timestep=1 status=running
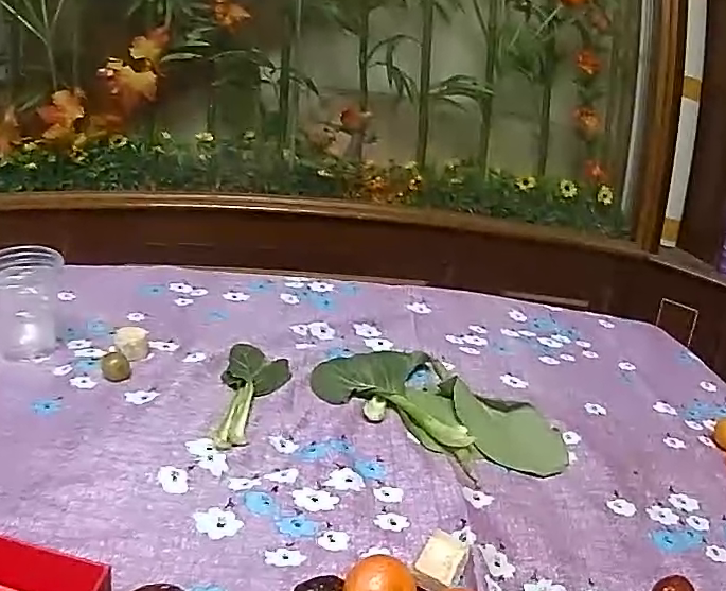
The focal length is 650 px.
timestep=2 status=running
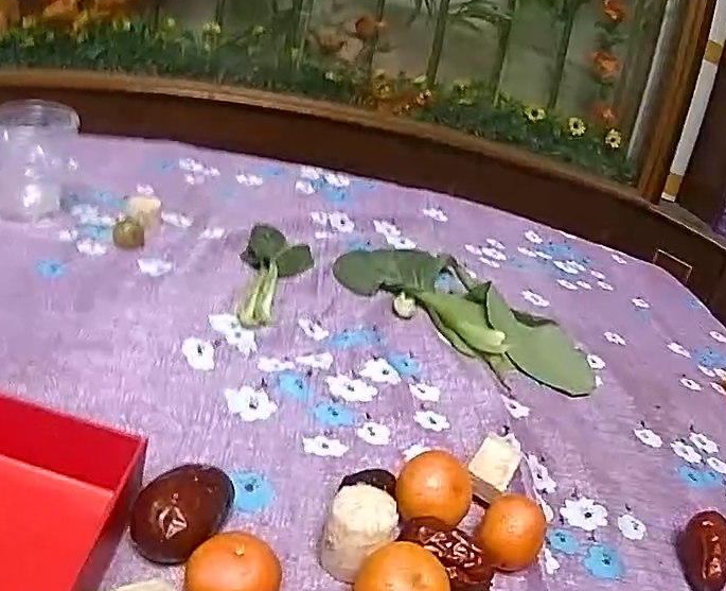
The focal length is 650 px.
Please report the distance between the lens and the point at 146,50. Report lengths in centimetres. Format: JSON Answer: {"value_cm": 129.2}
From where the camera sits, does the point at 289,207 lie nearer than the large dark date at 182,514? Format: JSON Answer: {"value": false}
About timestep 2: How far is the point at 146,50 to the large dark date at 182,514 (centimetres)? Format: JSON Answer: {"value_cm": 129.5}
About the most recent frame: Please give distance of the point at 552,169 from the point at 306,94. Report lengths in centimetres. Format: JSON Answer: {"value_cm": 57.1}
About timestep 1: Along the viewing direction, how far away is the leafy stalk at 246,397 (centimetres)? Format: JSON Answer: {"value_cm": 48.2}
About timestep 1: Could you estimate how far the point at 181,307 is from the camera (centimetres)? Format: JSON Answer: {"value_cm": 66.8}
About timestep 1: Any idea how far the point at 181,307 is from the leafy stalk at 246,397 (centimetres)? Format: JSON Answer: {"value_cm": 22.2}
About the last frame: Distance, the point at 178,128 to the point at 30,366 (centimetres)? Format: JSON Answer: {"value_cm": 109.1}
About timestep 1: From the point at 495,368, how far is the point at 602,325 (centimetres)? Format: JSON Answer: {"value_cm": 25.1}
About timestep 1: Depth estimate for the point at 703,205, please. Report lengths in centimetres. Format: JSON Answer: {"value_cm": 162.5}
